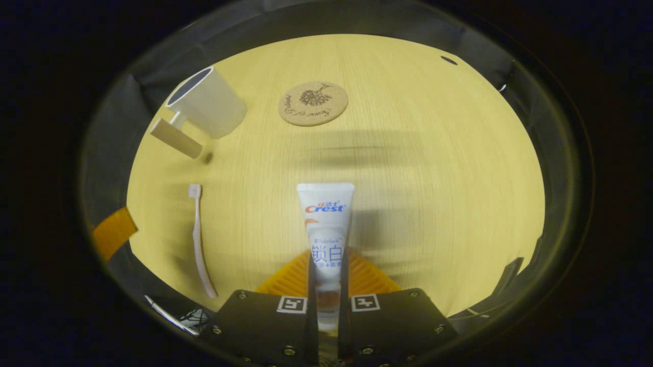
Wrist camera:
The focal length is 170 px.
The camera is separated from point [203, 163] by 18.2 centimetres.
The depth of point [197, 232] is 15.8 centimetres.
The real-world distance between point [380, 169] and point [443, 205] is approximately 8.1 centimetres.
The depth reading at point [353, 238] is 14.3 centimetres.
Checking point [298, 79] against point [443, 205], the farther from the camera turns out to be point [298, 79].
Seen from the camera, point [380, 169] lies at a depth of 15.4 centimetres.
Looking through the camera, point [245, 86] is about 21.5 centimetres away.
